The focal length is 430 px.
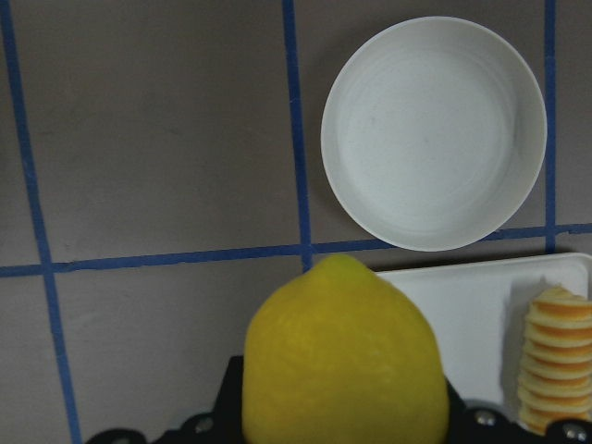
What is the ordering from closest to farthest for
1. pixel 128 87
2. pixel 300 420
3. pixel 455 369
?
1. pixel 300 420
2. pixel 128 87
3. pixel 455 369

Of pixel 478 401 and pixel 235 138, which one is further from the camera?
pixel 478 401

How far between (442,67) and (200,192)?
242 mm

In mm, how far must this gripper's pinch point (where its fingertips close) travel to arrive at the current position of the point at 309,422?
47

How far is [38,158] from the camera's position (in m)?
0.373

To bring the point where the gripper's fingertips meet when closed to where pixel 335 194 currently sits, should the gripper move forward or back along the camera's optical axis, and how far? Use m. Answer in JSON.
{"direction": "forward", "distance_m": 0.205}

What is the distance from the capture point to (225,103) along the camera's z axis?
374mm

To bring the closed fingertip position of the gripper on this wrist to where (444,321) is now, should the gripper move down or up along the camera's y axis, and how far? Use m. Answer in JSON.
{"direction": "down", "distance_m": 0.038}

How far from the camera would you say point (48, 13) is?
1.158ft

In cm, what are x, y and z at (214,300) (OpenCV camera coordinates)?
(-7.8, 7.2, 40.4)

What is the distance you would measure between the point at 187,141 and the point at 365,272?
0.276 metres

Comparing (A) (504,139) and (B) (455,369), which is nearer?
(A) (504,139)

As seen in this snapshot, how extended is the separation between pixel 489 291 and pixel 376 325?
1.097ft

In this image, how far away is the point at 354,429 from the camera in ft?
0.370

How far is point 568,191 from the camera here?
409 mm

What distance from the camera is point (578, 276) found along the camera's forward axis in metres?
0.418

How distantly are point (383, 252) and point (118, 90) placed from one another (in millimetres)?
277

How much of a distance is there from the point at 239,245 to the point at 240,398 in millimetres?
267

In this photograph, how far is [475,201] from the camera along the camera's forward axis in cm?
39.6

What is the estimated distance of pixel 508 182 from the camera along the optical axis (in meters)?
0.391

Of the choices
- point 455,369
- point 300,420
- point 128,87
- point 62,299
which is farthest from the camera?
point 455,369

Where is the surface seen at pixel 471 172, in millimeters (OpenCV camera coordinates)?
(160, -47, 395)

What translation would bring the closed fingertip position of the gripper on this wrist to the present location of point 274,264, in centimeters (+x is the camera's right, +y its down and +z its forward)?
(-3.4, -2.0, 24.1)

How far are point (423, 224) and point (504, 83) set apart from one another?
0.142m

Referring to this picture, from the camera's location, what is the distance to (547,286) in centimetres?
41.8

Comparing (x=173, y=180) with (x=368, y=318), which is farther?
(x=173, y=180)

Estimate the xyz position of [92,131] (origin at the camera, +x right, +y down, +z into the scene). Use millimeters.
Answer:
(-177, -79, 371)
